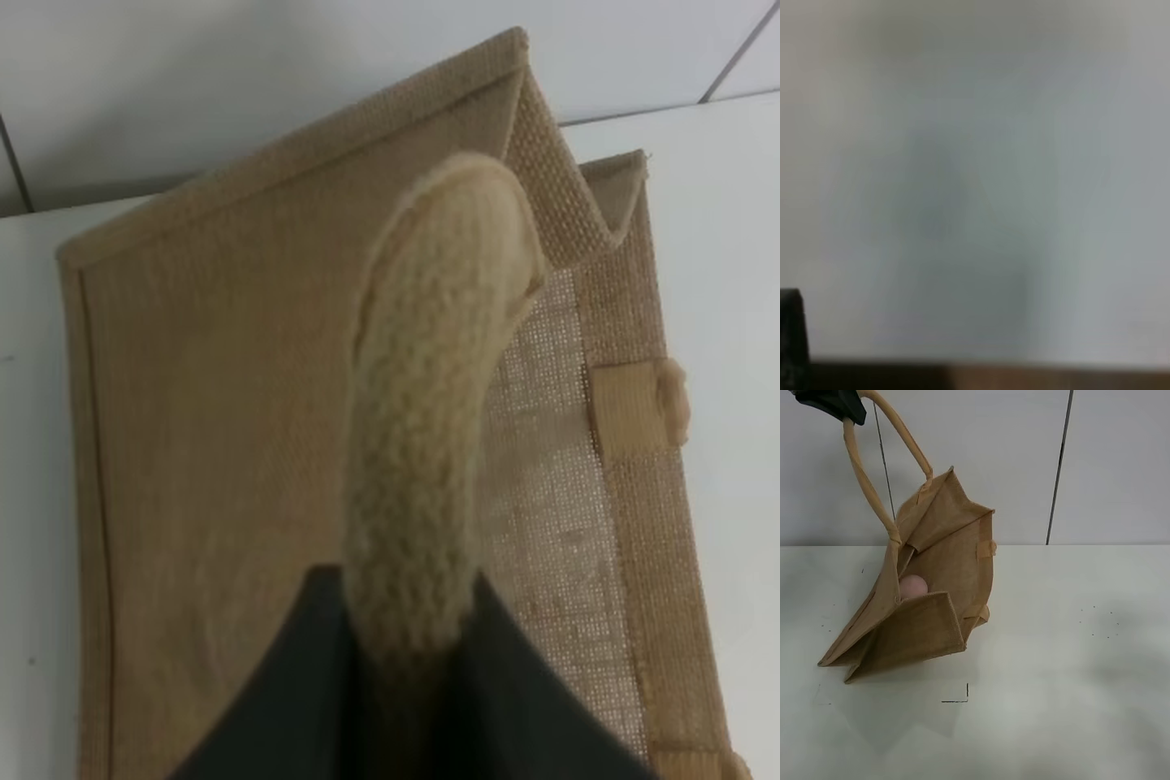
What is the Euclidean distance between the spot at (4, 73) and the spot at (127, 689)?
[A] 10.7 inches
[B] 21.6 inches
A
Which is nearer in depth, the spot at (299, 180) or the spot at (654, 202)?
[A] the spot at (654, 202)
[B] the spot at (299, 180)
B
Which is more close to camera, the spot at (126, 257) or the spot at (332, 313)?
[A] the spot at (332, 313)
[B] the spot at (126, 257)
A
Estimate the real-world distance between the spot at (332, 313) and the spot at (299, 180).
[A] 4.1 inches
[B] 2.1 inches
B
